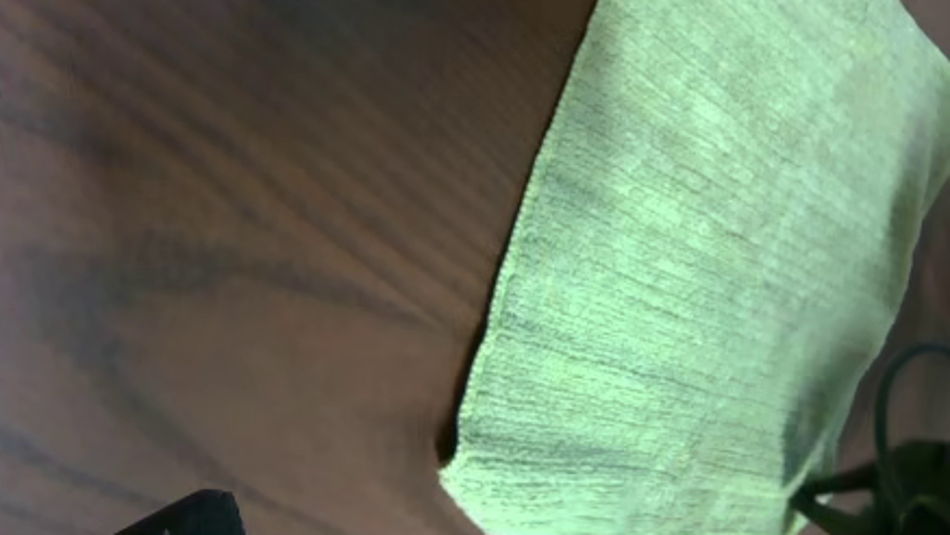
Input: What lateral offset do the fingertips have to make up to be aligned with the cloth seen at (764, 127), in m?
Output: right 0.09
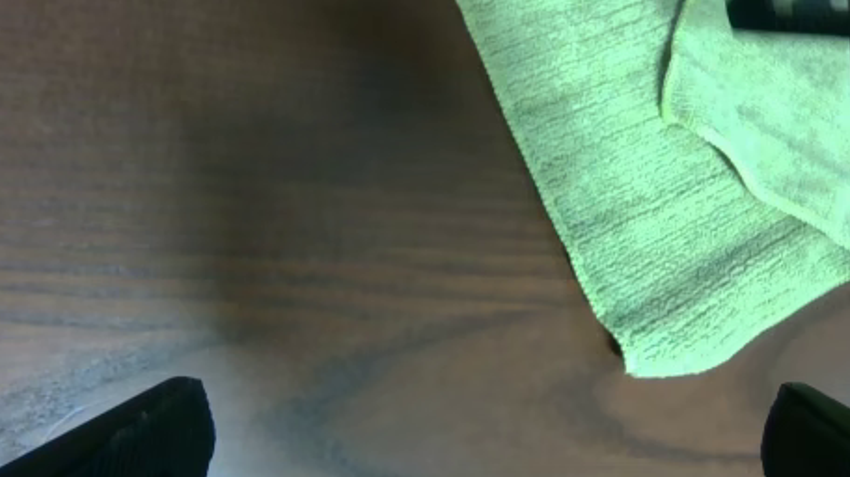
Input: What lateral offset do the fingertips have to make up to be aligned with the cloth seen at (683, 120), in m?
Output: right 0.09
